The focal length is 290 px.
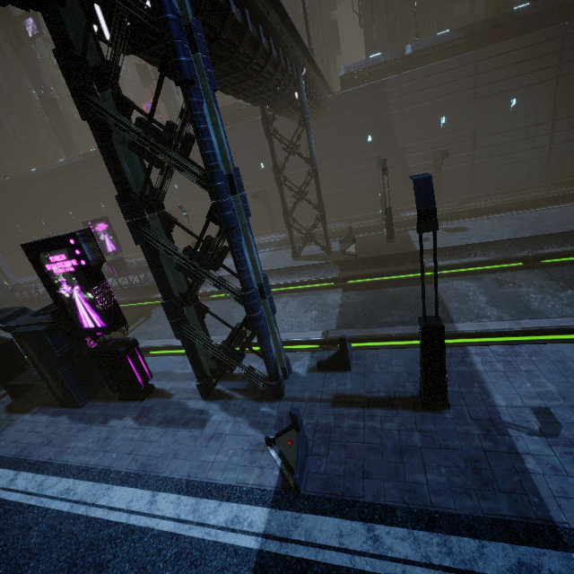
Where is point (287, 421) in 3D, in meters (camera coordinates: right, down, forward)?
(0.01, 3.75, 8.03)

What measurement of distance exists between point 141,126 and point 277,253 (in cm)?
1846

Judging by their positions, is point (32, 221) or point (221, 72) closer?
point (221, 72)

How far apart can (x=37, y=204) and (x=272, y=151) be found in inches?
1688

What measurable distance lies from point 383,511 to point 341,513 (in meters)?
0.81

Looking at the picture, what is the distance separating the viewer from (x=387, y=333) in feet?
37.3

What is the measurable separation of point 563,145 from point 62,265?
37.2m

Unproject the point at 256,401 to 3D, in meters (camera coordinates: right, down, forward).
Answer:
(-0.97, 3.59, 9.01)

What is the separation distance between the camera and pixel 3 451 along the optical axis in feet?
31.0

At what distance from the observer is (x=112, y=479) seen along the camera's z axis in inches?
297

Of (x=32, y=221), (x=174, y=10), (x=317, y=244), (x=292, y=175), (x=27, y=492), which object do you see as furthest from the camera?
(x=32, y=221)

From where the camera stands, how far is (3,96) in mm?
47188

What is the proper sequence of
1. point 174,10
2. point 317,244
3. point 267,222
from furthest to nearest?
point 267,222
point 317,244
point 174,10

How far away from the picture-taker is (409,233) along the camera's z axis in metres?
21.5

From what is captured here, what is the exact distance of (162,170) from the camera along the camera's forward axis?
25.4 feet

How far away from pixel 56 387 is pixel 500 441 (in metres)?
13.8

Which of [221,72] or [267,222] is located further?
[267,222]

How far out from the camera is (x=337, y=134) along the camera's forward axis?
1147 inches

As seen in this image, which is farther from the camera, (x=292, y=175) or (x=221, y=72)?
(x=292, y=175)

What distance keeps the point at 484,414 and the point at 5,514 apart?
1221 cm

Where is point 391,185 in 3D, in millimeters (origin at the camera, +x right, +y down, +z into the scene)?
(10871, -10591, 29859)

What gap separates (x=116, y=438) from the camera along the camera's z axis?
29.1 ft

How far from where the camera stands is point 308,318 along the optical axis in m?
15.3
